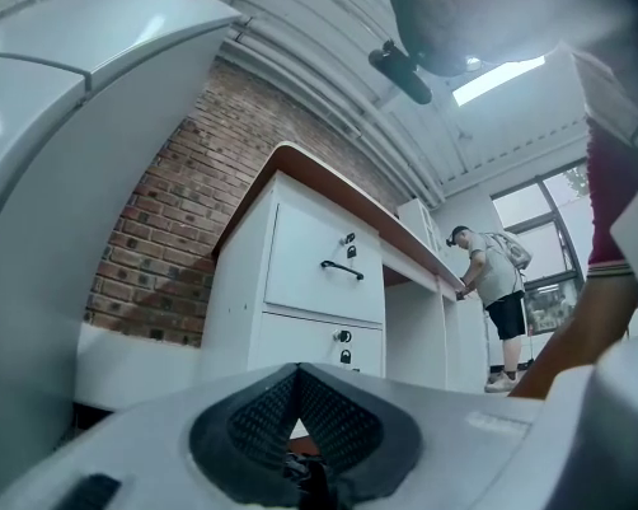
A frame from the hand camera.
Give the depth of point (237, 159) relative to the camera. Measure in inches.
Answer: 37.5 inches.
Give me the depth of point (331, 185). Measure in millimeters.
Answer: 399 millimeters.
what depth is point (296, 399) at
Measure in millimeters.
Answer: 90 millimeters.
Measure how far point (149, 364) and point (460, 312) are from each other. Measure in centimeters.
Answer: 263.7 centimeters.
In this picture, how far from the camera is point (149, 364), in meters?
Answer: 0.418 meters.
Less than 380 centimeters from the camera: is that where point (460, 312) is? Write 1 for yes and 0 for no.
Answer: 1
